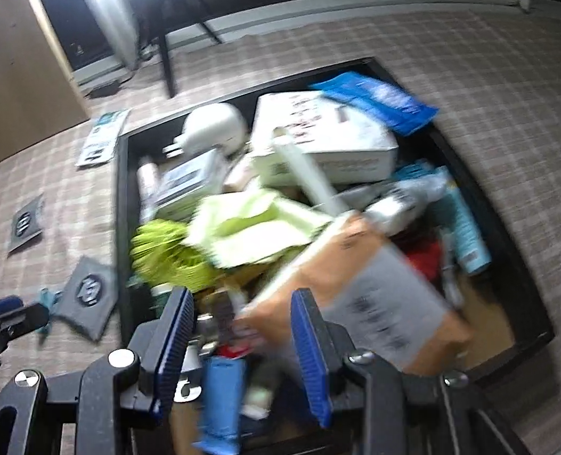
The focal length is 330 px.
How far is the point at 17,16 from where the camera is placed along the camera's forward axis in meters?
0.269

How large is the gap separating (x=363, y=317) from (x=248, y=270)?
9.3cm

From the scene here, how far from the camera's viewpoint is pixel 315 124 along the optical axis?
272mm

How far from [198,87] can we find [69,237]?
10.34 inches

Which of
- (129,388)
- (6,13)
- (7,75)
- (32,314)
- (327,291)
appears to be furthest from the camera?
(7,75)

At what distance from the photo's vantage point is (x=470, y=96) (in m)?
0.346

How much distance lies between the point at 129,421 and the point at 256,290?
0.515 ft

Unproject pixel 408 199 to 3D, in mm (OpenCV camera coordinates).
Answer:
(91, -18, 218)

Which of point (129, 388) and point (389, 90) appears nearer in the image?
point (129, 388)

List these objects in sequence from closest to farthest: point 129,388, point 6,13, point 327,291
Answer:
1. point 129,388
2. point 327,291
3. point 6,13

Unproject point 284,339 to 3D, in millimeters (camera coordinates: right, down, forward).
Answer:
(3, 54, 151)

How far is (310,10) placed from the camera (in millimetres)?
473

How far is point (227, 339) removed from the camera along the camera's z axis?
0.213 meters

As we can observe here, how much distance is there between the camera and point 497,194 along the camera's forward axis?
277mm

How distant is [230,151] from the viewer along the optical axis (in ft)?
1.022

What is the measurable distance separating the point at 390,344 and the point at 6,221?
490mm

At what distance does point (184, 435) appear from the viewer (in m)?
0.210

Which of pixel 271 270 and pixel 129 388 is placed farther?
pixel 271 270

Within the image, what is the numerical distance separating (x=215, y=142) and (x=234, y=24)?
314mm

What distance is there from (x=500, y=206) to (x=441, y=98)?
0.515 ft

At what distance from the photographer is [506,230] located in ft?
0.702

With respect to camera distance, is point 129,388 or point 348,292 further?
point 348,292

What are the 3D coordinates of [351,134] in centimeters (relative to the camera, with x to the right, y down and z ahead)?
(6.0, -7.5, 25.8)
